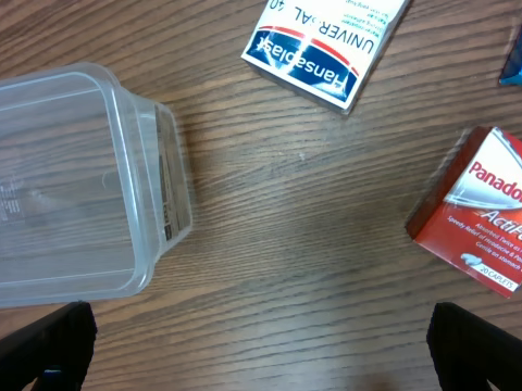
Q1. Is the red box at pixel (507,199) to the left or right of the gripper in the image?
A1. right

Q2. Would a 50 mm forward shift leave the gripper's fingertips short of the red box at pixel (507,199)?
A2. Yes

